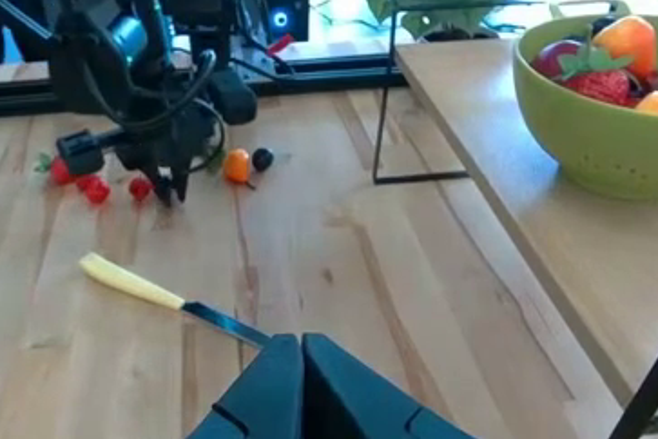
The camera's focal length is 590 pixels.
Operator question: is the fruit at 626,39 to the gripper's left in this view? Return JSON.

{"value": false}

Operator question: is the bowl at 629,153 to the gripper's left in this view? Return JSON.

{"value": false}

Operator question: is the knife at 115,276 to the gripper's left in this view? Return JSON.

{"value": true}

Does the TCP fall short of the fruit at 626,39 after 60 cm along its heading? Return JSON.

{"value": false}

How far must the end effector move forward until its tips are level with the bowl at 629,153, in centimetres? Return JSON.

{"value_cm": 19.5}

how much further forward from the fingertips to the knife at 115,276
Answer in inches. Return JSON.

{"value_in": 15.0}

